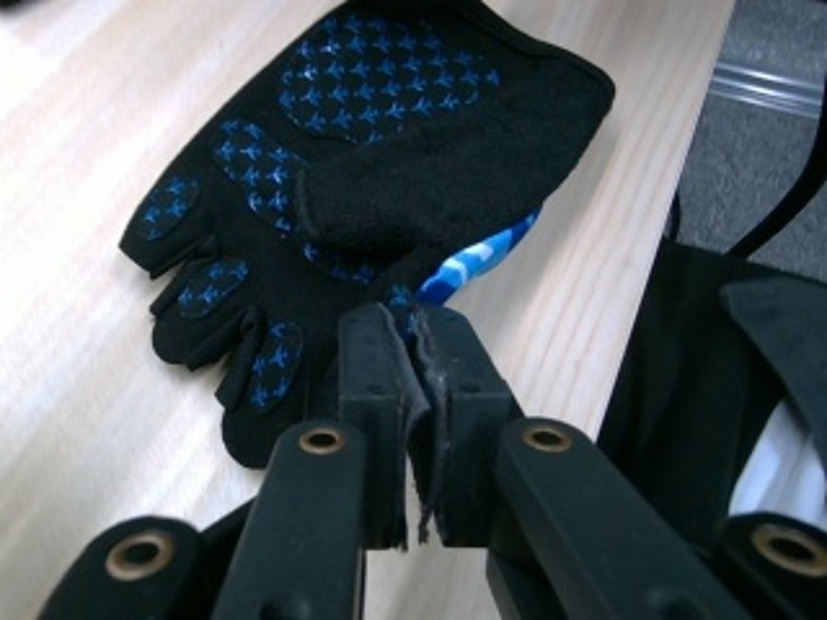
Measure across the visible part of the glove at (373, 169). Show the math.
Physical span ≈ 11.6 cm
Edges: (160, 357), (525, 36)
Span in pixels = sqrt((525 - 160)^2 + (357 - 36)^2) = 486 px
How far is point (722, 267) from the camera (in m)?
0.237
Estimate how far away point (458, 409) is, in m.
0.071
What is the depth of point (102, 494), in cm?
11.8
